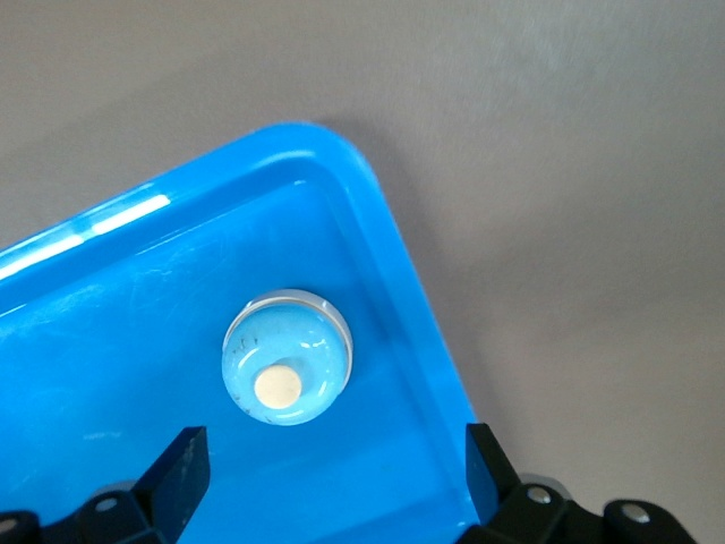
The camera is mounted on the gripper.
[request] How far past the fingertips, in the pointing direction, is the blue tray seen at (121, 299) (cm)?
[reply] 6 cm
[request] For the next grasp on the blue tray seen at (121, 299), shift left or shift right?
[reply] left
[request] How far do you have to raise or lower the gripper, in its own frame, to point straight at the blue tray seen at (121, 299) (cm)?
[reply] up 4 cm
